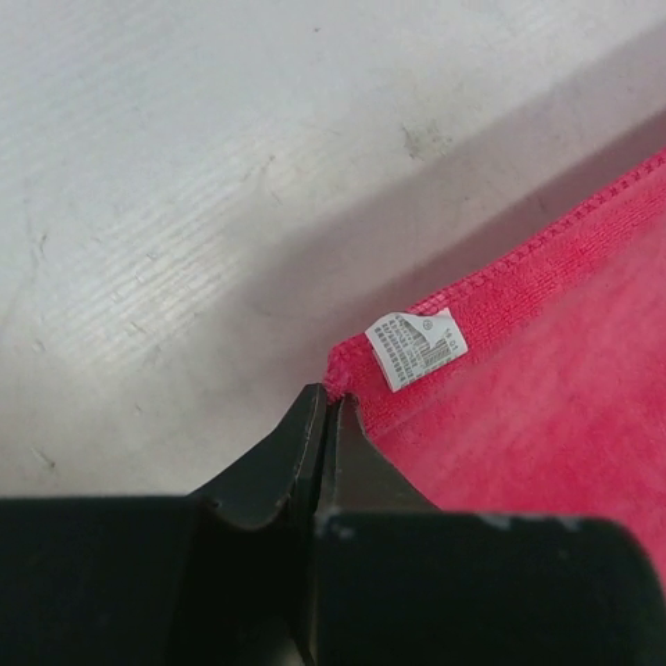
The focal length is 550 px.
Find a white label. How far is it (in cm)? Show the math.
Location: (412, 346)
Edge pixels: (402, 314), (431, 371)
Apparent size = √((431 - 402)² + (371 - 314)²) = 64 px
Physical size ≈ 1.8 cm
Distance = focal length · physical size / apparent size = 550 · 1.8 / 64 = 15.5 cm
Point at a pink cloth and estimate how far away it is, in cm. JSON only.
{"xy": [619, 389], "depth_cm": 23.5}
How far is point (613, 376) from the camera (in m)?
0.234
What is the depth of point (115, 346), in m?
0.206
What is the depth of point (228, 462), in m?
0.221
